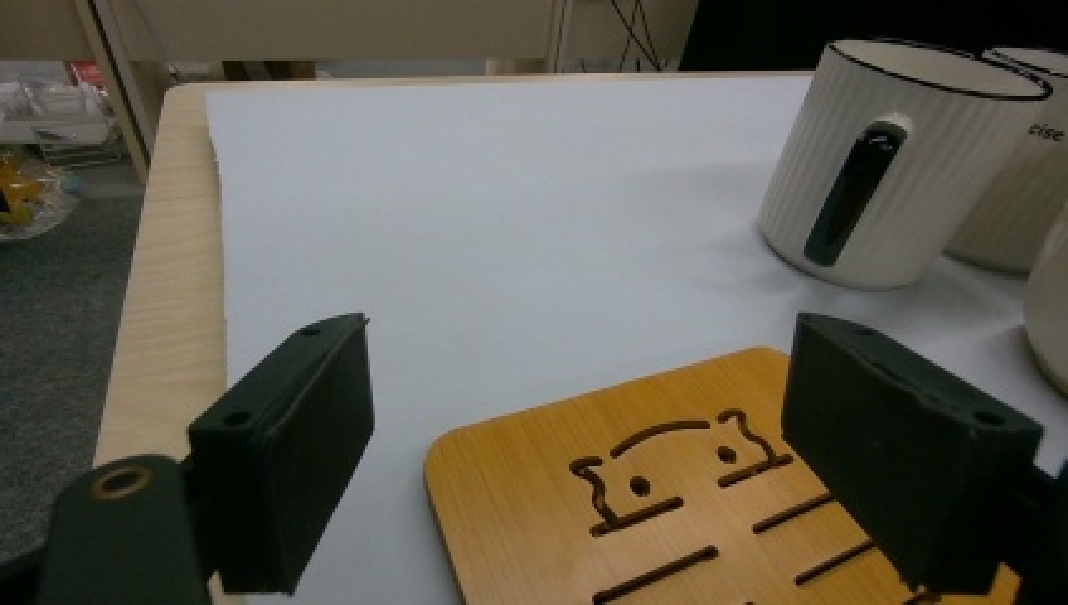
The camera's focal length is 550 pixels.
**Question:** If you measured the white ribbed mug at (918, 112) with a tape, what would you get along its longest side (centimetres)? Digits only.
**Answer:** 12.7

